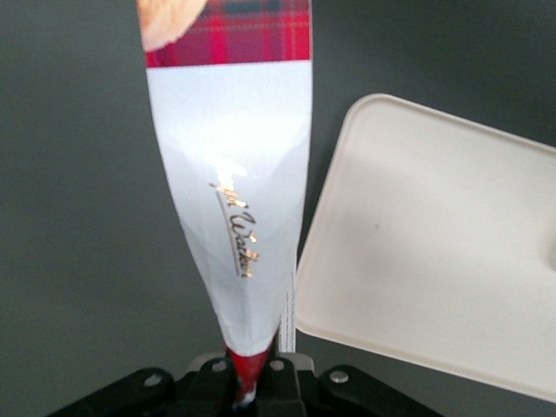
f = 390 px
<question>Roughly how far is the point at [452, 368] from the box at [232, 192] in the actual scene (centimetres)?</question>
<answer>44.2 centimeters</answer>
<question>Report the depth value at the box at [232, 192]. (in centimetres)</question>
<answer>9.6 centimeters</answer>
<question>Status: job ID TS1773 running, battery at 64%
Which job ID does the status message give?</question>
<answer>TS1773</answer>
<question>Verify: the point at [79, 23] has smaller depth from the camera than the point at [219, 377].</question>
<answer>no</answer>
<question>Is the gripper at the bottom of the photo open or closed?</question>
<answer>closed on the packet</answer>
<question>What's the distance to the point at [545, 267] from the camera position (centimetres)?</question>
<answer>41.0 centimeters</answer>
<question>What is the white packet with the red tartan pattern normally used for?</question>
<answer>wrapping food</answer>
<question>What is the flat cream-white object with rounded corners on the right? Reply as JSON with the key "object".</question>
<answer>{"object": "tray"}</answer>
